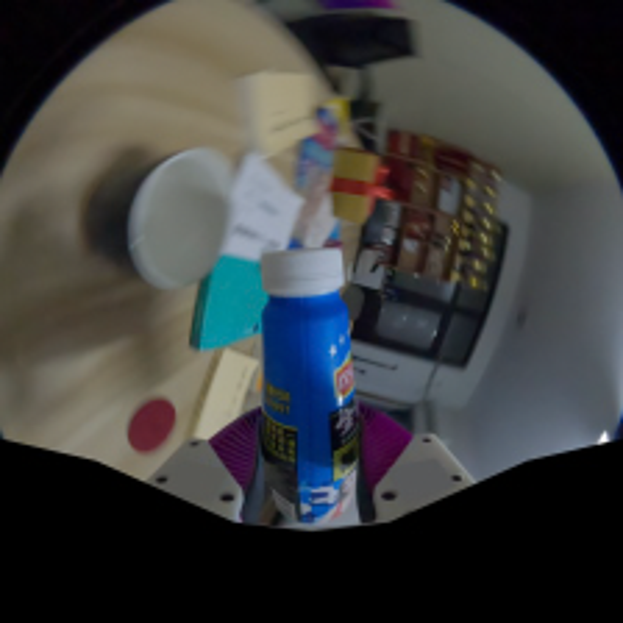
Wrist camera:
Measure how far the round white container at (184, 207) and the dark red disc at (154, 424) are from each other. (Unit: feet) Leave out the unit.

0.9

Could you estimate how far the round white container at (184, 207) is from the camera? (Unit: feet) Leave out the unit.

0.4

How far is the yellow sponge-like block at (273, 112) away from the spot at pixel (513, 324)? (Unit: feet) Leave out the unit.

13.1

